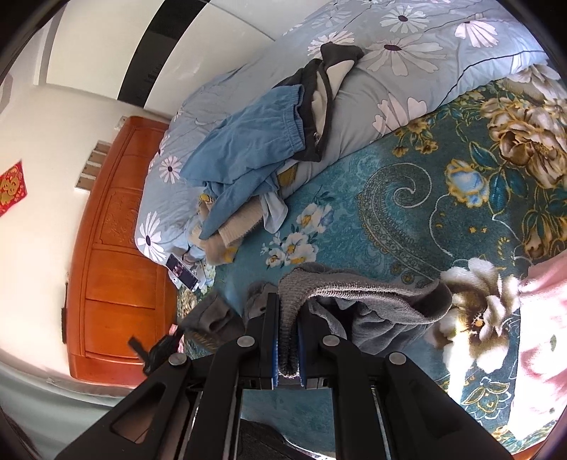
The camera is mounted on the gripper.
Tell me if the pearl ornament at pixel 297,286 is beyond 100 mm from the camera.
Not in view.
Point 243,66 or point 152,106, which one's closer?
Point 243,66.
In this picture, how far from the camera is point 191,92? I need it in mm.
About 1261 mm.
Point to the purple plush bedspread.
No purple plush bedspread visible.
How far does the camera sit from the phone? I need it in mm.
About 793 mm.
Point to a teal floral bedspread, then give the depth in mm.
407,209, 314 mm
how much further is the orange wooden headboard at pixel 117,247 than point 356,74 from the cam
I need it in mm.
About 516 mm.
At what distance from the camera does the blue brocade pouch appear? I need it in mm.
Not visible.
